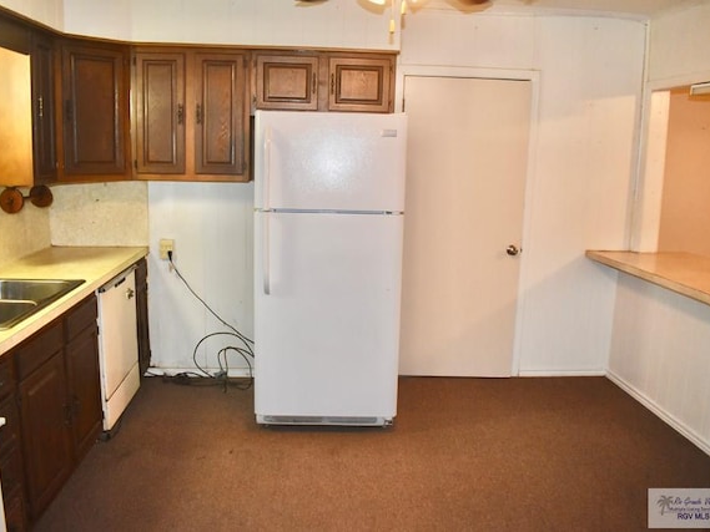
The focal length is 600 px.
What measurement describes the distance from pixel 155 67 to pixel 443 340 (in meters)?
2.47

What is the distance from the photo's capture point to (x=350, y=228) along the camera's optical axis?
3.06 metres

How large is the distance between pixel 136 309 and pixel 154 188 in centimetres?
78

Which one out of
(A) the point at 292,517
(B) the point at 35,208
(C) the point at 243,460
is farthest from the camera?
(B) the point at 35,208

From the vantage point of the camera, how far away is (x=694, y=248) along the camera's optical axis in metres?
4.70

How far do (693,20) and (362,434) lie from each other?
2.94 m

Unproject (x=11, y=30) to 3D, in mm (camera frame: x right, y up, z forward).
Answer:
(-1470, 1010, 2552)

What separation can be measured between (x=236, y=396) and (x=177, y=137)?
5.24ft

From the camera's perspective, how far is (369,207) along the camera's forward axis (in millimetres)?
3051

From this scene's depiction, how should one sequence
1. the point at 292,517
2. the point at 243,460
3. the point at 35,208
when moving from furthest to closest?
1. the point at 35,208
2. the point at 243,460
3. the point at 292,517

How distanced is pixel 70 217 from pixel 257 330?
1.54 meters

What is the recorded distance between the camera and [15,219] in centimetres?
325

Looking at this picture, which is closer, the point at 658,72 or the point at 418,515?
the point at 418,515

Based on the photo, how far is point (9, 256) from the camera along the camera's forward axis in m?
3.16

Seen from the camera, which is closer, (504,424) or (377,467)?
(377,467)

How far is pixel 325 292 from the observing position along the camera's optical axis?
311 centimetres

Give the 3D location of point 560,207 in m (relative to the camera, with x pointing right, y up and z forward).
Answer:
(1.35, 0.39, 4.00)

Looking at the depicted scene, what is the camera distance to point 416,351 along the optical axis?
13.3 ft

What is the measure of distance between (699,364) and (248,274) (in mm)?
2633

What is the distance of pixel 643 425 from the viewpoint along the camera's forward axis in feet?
11.2

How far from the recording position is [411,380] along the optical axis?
4037 mm

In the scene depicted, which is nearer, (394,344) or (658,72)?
(394,344)

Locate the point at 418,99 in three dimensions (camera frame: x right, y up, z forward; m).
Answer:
(0.40, 1.05, 3.81)
